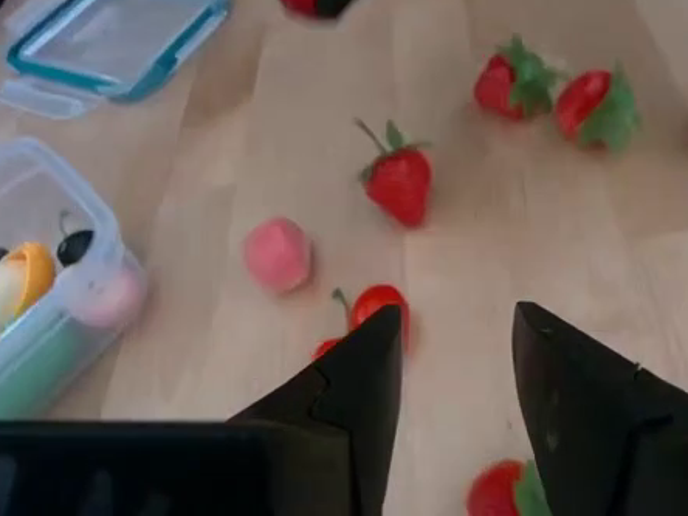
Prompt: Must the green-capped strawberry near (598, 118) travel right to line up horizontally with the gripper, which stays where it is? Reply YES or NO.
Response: NO

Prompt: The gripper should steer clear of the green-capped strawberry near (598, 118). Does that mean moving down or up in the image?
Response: Down

